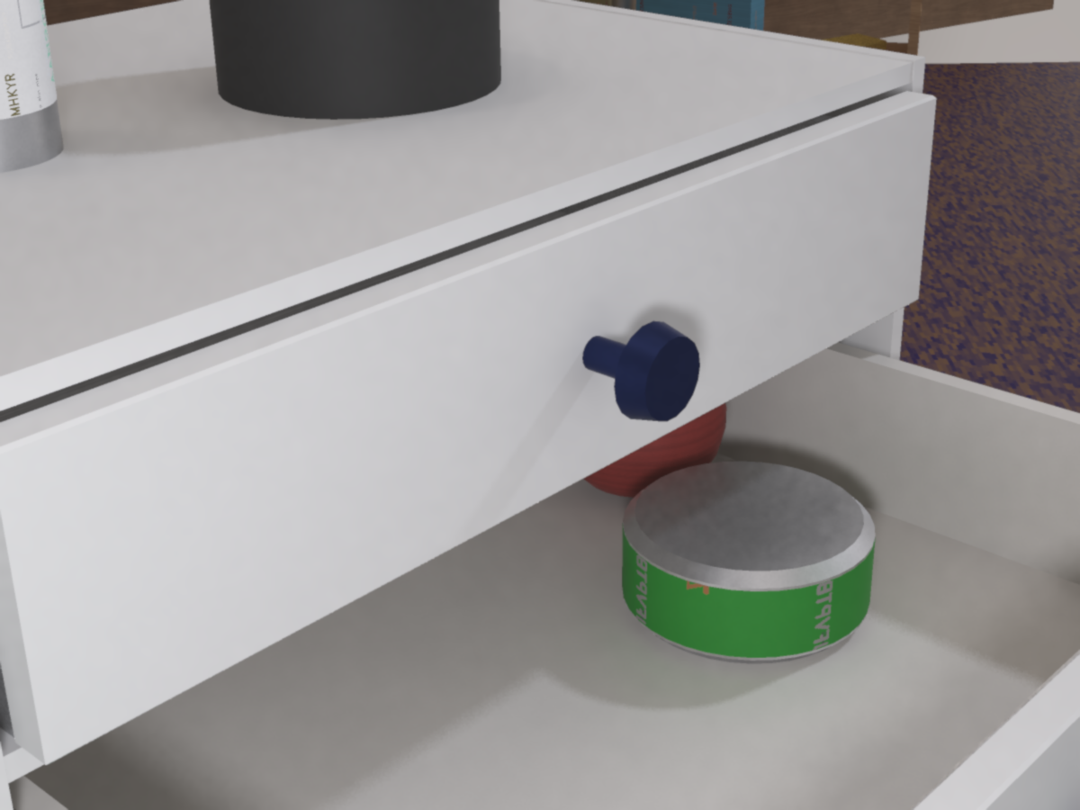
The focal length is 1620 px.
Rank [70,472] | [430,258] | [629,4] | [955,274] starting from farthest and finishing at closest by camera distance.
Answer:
[955,274]
[629,4]
[430,258]
[70,472]

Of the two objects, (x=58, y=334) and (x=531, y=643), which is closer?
(x=58, y=334)

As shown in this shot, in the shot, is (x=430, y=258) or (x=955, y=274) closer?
(x=430, y=258)

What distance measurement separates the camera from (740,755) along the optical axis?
48.4 centimetres

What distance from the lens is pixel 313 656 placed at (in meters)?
0.536

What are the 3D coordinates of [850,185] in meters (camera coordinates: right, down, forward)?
(0.102, -0.072, 0.531)

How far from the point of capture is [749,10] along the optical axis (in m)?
2.046

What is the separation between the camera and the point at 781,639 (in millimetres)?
520

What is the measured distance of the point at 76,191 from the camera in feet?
1.445

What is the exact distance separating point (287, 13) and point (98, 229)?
0.117 metres

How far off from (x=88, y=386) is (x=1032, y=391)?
2.615 m

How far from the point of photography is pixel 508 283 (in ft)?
1.368

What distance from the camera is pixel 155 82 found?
1.811 feet

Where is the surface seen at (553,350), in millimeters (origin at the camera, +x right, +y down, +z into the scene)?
(4, -15, 438)

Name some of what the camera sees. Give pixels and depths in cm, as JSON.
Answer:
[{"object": "can", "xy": [747, 562], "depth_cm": 51.9}]

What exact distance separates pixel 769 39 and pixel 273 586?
316 mm

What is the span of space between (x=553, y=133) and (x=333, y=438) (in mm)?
145

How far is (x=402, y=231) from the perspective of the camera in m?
0.405
